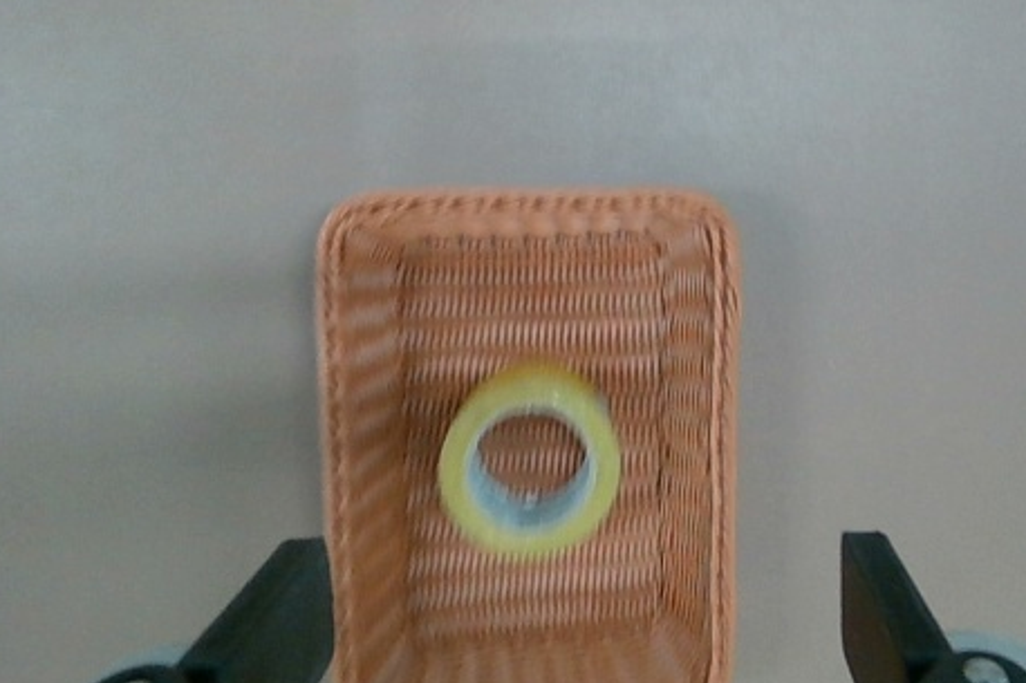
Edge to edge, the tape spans 110 mm.
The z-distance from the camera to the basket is 586 mm.
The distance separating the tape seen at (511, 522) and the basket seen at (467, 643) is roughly 108 mm.
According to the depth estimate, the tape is 551 mm from the camera.
